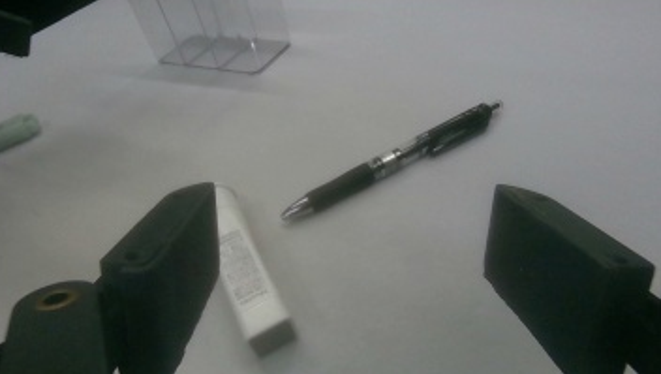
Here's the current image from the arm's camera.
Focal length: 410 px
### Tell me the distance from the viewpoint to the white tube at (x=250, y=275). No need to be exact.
17 cm

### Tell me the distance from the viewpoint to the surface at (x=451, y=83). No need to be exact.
29 cm

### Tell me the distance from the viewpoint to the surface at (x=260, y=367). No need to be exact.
17 cm

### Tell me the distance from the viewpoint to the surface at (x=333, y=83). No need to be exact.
31 cm

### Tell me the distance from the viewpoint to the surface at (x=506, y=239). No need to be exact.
9 cm

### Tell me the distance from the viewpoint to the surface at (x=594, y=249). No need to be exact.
7 cm

